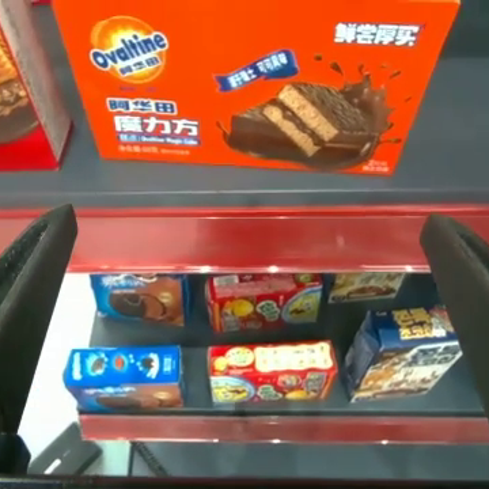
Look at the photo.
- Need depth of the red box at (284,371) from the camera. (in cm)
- 51.6cm.
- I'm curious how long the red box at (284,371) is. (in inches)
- 5.8in.
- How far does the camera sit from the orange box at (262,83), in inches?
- 8.4in.
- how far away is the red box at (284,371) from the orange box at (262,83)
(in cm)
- 37.9cm.
